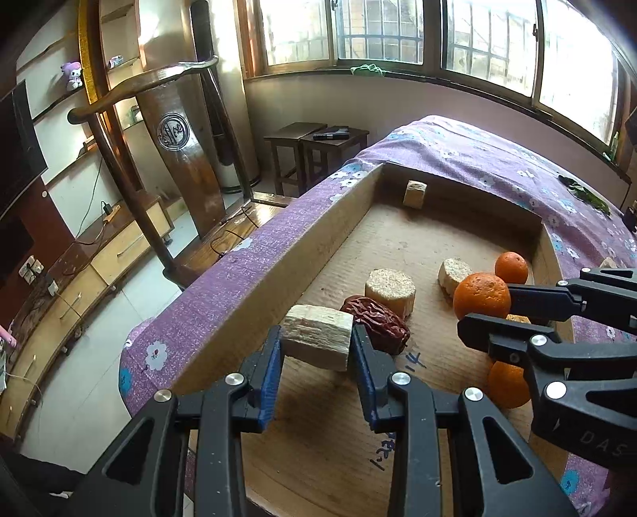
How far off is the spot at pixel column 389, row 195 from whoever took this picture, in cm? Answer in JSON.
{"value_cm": 26.5}
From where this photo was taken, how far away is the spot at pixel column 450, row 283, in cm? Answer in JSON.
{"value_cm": 15.6}
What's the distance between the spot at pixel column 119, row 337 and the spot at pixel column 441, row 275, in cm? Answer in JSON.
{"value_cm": 144.3}
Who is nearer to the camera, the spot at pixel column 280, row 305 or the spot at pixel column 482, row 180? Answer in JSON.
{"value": "spot at pixel column 280, row 305"}
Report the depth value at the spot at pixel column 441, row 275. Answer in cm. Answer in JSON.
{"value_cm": 16.8}
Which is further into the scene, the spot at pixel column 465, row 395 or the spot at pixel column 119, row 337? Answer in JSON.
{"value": "spot at pixel column 119, row 337"}
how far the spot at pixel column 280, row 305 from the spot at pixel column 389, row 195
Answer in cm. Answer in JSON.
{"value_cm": 18.6}
